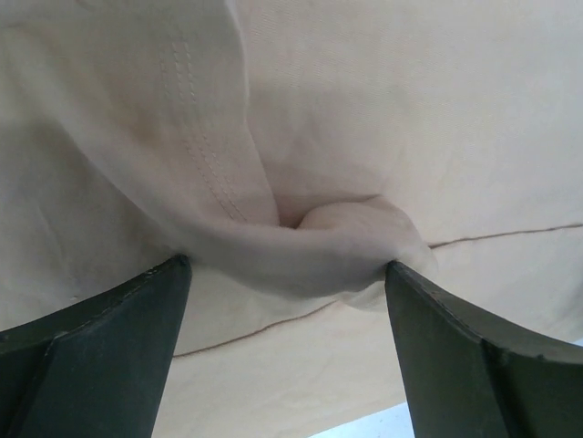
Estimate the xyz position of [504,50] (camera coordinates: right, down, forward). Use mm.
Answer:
(94, -74, 172)

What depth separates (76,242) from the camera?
13.1cm

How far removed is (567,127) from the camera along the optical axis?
0.220 meters

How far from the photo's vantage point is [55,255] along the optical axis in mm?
130

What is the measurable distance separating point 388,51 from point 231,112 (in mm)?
65

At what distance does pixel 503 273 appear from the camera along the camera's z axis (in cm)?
26.8

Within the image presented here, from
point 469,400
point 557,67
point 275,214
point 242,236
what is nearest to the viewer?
point 469,400

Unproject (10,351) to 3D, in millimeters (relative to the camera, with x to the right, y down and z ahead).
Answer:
(-45, 21, 62)

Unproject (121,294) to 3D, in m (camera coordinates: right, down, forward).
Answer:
(-0.045, 0.020, 0.104)

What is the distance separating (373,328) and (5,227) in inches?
7.26

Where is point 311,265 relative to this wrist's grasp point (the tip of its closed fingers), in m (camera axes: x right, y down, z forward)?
(0.010, -0.002, -0.004)

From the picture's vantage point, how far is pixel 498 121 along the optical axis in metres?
0.193

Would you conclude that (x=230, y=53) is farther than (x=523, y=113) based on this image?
No

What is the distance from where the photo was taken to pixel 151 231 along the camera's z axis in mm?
141

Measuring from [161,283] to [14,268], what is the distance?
49mm

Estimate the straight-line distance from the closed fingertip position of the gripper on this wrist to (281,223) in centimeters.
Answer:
2.3

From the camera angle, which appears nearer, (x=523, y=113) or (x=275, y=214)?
(x=275, y=214)

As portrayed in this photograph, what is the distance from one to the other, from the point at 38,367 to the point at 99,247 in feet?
0.245

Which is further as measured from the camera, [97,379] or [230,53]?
[230,53]

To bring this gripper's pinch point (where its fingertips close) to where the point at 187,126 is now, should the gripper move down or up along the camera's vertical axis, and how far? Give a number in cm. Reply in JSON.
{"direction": "up", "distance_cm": 4.9}

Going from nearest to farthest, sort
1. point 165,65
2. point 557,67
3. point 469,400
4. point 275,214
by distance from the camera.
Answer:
1. point 469,400
2. point 165,65
3. point 275,214
4. point 557,67

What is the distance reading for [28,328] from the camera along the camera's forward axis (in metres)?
0.083

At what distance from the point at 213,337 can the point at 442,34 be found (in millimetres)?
160

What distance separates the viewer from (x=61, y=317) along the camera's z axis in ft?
0.294

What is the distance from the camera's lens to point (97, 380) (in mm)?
85

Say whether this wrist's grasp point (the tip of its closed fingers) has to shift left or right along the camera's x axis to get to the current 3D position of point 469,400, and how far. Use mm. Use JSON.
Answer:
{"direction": "right", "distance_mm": 36}
